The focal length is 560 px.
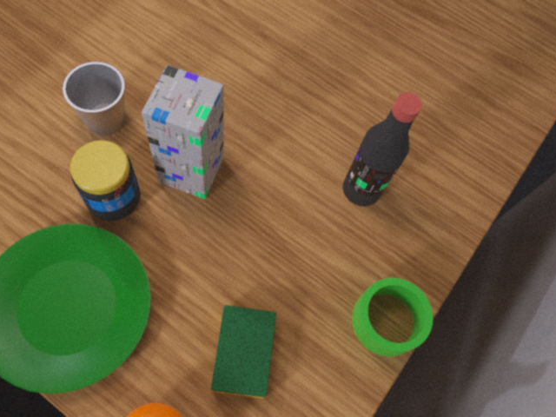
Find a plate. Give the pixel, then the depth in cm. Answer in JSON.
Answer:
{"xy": [62, 308], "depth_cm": 73.2}

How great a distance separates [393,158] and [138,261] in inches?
14.32

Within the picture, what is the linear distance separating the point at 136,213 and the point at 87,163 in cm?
11.8

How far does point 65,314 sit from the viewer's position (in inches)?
28.70

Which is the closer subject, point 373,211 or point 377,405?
point 377,405

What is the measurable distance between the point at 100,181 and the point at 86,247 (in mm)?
113

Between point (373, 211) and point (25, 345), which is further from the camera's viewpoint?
point (373, 211)

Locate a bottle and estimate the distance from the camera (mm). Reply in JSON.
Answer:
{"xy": [381, 152], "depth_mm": 696}

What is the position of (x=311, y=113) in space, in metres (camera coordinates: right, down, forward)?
(0.053, -0.152, 0.889)

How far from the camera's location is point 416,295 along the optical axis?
73.8 cm

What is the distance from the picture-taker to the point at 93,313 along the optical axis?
2.406ft

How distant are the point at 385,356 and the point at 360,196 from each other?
225mm

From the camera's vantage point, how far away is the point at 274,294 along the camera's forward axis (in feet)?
2.527

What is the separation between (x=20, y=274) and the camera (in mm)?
739

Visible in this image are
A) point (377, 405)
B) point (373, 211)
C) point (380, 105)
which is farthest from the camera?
point (380, 105)

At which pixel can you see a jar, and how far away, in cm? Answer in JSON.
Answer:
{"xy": [105, 180], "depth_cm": 70.0}

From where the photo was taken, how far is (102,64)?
788 mm

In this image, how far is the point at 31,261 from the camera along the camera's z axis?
2.449 feet

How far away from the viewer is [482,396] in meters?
0.874

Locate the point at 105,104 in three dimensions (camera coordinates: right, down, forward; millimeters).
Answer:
(-267, -161, 857)
